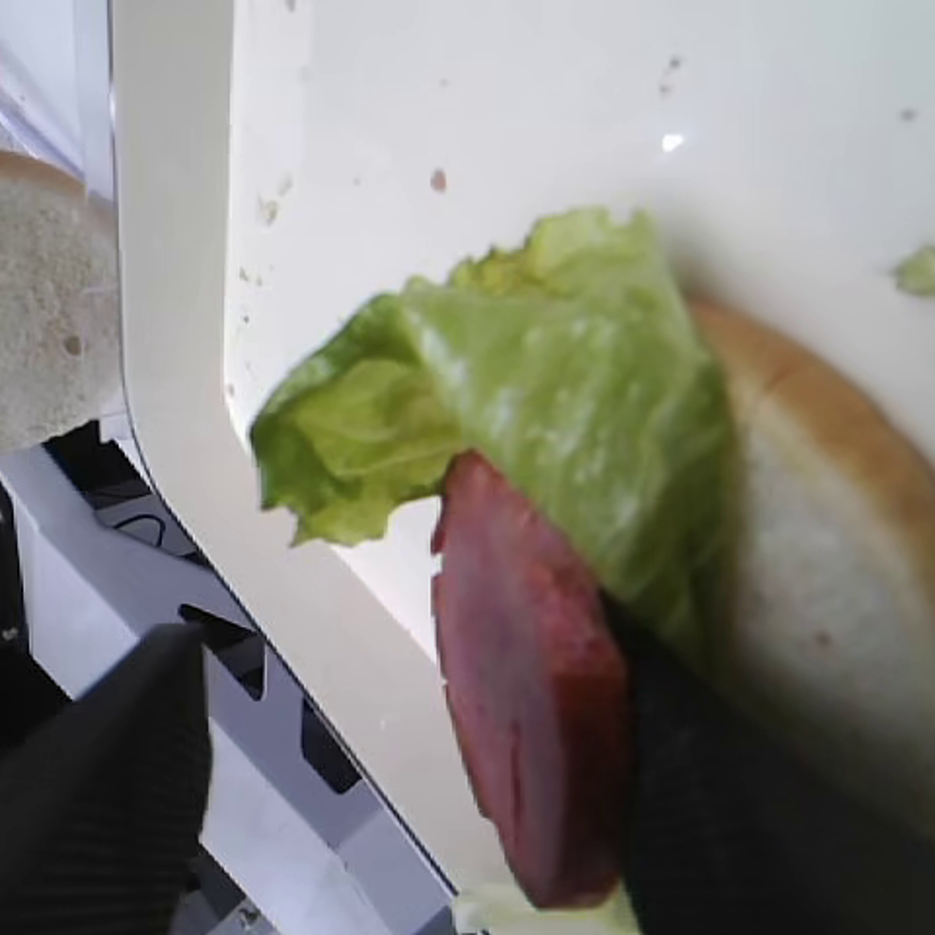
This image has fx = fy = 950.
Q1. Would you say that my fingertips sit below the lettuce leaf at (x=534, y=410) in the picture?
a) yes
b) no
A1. a

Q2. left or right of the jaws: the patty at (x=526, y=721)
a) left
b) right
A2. b

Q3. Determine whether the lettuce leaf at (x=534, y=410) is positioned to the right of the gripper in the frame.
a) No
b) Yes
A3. b

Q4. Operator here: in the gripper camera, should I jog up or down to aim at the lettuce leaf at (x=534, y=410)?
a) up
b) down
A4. a

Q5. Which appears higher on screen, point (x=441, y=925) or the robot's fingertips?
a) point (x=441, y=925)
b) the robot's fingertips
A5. b

